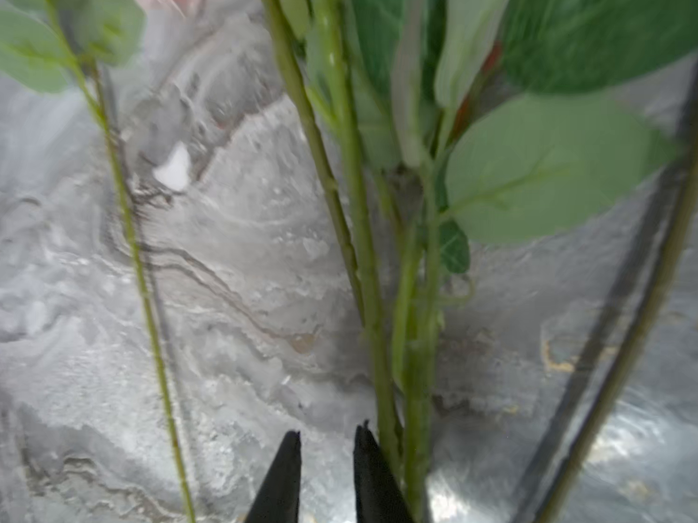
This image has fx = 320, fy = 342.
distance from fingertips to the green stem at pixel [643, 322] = 9 centimetres
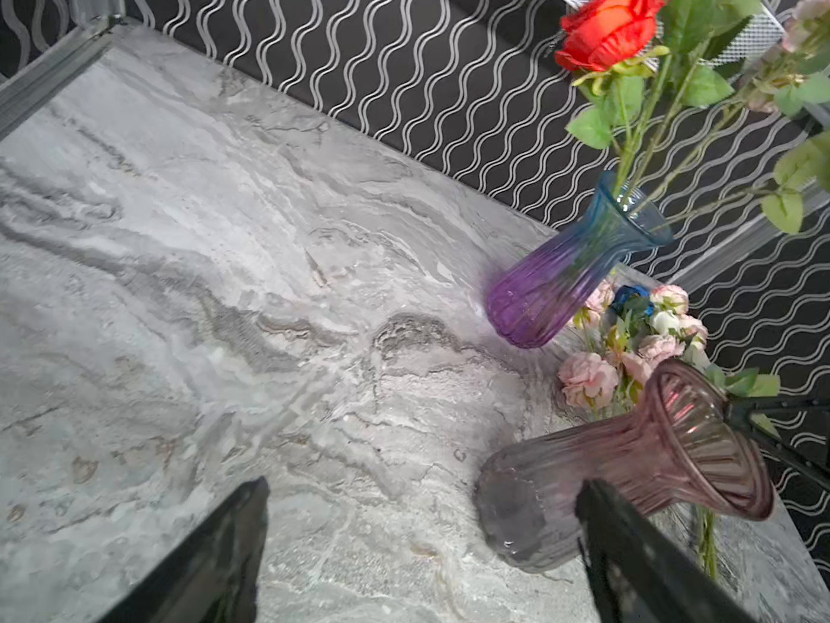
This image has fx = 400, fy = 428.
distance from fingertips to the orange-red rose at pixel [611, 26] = 35 centimetres
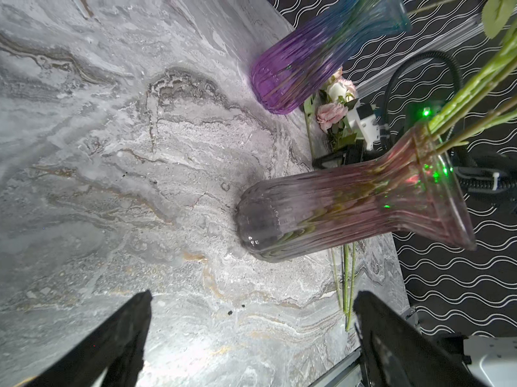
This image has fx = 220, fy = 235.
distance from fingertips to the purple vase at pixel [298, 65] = 34 centimetres
